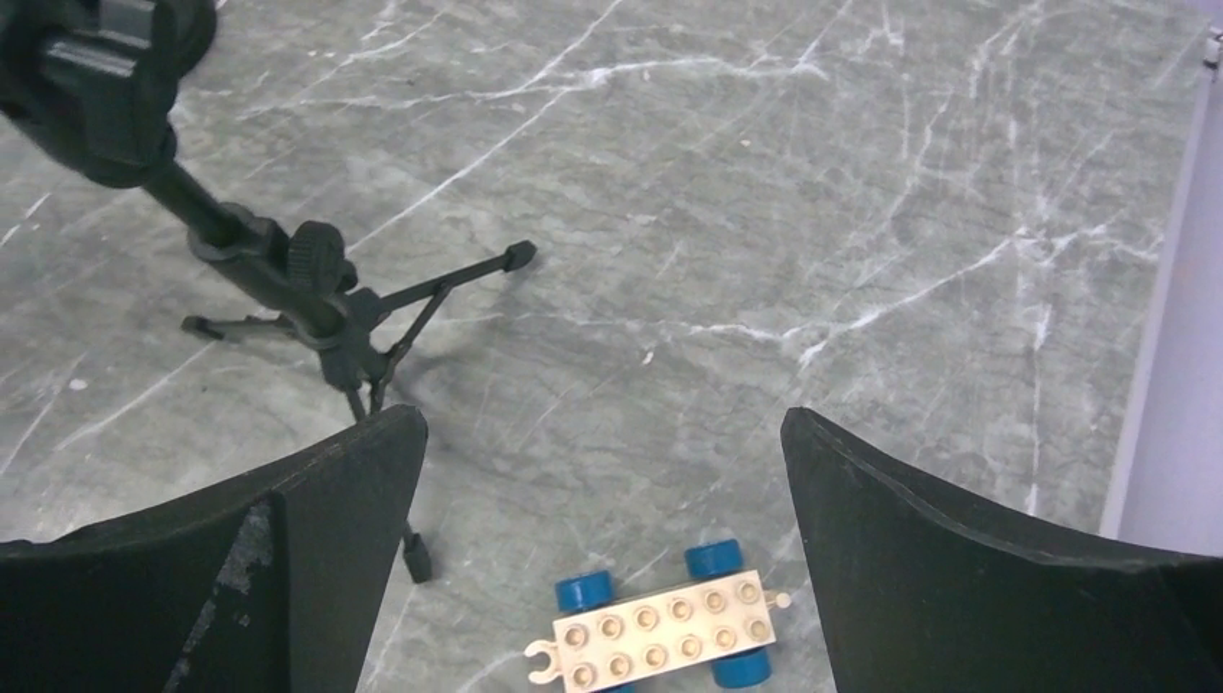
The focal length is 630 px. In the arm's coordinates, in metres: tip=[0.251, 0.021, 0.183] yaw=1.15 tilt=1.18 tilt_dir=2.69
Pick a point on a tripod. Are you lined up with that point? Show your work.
Tripod: pixel (87, 57)
Where the gripper would land if lowered vertically: (588, 488)
Error right in the image ~ -0.089 m
Error up in the image ~ 0.050 m
Image right, in the arm's axes = (cos(yaw), sin(yaw)) = (cos(1.15), sin(1.15)) = (0.408, 0.913)
Image up, in the arm's axes = (-sin(yaw), cos(yaw)) = (-0.913, 0.408)
Move = error right * image right + error up * image up = -0.089 * (0.408, 0.913) + 0.050 * (-0.913, 0.408) = (-0.082, -0.061) m
Goal = tip + move = (0.251, 0.021) + (-0.082, -0.061) = (0.169, -0.040) m
Distance to move = sqrt((-0.082)**2 + (-0.061)**2) = 0.102 m
Lined up (within 0.02 m)? 0.102 >= 0.02, so no
